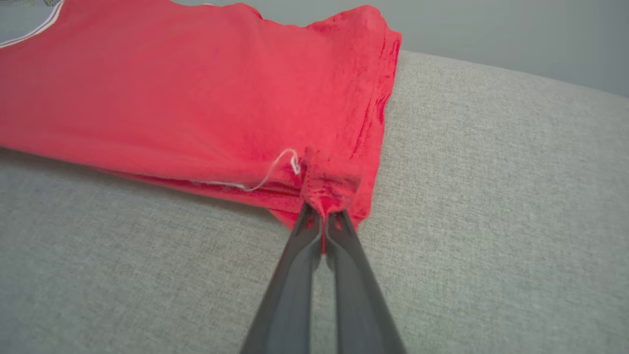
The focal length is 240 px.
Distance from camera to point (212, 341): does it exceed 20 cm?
no

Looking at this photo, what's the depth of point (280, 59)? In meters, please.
0.193 m from the camera.

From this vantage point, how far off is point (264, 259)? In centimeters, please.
Close to 13.0 cm.

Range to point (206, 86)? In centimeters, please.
The camera is 18.1 cm from point (206, 86).

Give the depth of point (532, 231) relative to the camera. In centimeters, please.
Its depth is about 13.6 cm.

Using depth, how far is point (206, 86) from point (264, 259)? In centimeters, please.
My estimate is 13.5 cm.

